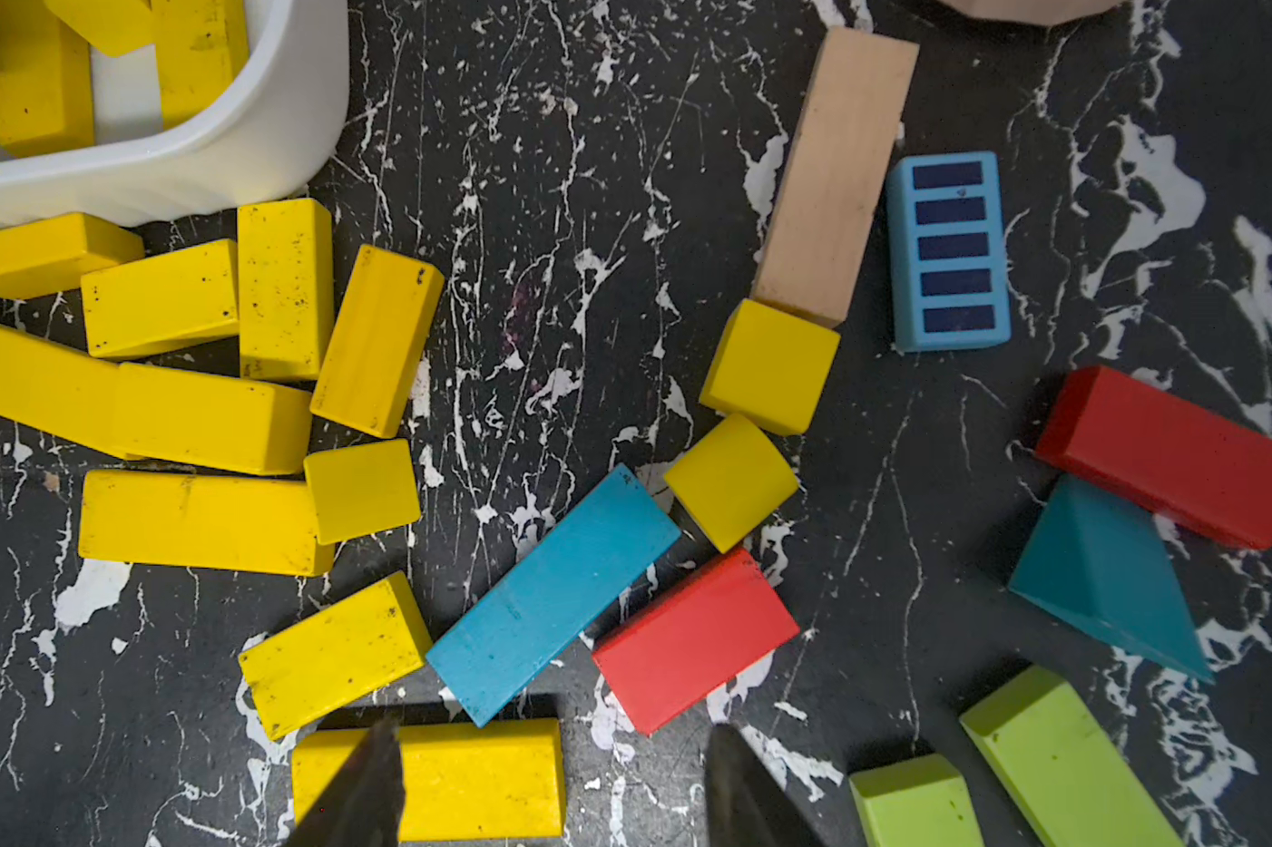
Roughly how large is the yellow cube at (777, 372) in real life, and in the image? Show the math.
True size ≈ 3.3 cm
Edges: (716, 349), (822, 389)
Size in pixels = √((822 − 716)² + (389 − 349)²) = 113 px
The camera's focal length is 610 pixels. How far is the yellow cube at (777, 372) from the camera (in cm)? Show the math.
Distance from the camera = focal length × true size ÷ size in pixels = 610 × 3.3 ÷ 113 = 17.8 cm
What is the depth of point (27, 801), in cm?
23.2
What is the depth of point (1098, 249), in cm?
20.2
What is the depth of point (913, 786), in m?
0.184
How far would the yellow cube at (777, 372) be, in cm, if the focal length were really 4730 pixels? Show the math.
Distance from the camera = focal length × true size ÷ size in pixels = 4730 × 3.3 ÷ 113 = 138.1 cm
